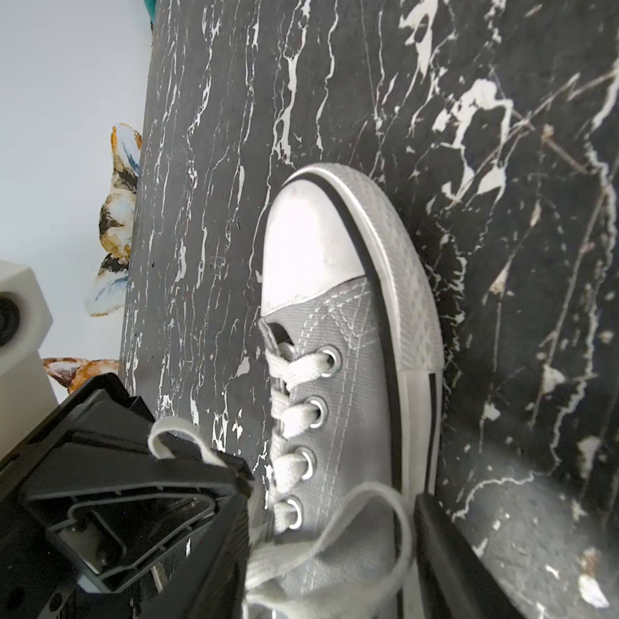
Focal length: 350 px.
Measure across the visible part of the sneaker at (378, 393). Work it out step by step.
Physical span ≈ 6.3 cm
Edges: (271, 388), (440, 397)
Apparent span = √((440 - 271)² + (397 - 388)²) = 169 px
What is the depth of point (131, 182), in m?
0.58
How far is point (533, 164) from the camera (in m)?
0.11
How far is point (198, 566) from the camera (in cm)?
6.4
